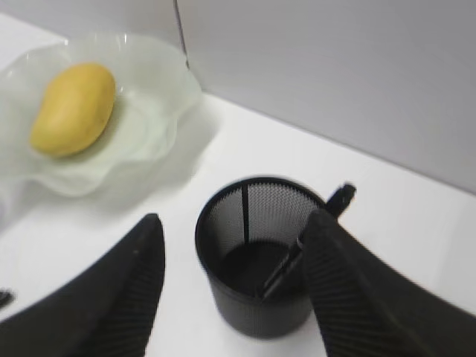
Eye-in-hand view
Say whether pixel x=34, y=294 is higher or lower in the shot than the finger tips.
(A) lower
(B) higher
(A)
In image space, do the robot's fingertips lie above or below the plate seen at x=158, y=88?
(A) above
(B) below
(B)
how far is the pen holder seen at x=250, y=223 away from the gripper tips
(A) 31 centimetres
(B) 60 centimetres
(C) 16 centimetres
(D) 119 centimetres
(C)
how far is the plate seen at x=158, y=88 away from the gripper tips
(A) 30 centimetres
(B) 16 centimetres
(A)
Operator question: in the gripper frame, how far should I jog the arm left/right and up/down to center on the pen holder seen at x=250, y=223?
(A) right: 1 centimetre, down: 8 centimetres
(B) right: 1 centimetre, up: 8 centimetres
(A)
